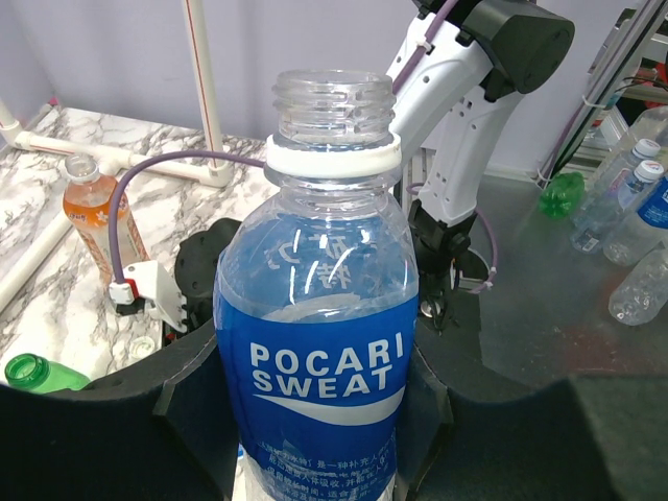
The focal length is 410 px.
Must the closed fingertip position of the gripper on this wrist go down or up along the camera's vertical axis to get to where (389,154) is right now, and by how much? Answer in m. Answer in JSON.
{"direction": "up", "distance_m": 0.041}

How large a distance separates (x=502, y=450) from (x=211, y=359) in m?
0.067

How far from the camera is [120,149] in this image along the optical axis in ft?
2.366

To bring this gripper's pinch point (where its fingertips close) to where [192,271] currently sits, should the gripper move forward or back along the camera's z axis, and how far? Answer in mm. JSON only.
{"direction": "forward", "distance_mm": 195}

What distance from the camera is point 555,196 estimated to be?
763 mm

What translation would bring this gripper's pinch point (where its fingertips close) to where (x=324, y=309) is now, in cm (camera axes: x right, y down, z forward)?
(0.4, -0.8, -6.4)

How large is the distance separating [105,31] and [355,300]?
2.942 ft

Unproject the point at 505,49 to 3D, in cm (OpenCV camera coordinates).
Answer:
(13.2, -16.2, 31.9)

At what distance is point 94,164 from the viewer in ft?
1.442

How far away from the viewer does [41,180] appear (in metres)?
0.700

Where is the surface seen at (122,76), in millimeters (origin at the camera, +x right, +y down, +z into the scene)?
(-432, -360, 814)

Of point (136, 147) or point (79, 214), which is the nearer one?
point (79, 214)

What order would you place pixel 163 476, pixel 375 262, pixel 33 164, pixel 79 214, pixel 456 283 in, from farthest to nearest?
pixel 33 164 > pixel 456 283 > pixel 79 214 > pixel 375 262 > pixel 163 476

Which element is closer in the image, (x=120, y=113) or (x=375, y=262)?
(x=375, y=262)

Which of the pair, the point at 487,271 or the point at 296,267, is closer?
the point at 296,267

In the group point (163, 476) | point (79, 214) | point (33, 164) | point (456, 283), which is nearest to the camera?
point (163, 476)

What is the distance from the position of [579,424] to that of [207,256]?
334mm

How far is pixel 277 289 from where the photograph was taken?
86mm

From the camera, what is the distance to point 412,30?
0.336 m

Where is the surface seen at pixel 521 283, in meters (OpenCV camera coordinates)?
(0.305, 0.046, 0.676)

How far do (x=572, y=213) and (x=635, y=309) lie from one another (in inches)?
8.57

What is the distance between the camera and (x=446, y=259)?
0.616m

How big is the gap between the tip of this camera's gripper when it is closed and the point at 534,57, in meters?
0.327

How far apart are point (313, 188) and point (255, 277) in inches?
0.90

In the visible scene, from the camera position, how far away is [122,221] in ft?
1.586

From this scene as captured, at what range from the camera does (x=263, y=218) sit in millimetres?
95

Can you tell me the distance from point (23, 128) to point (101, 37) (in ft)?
0.770
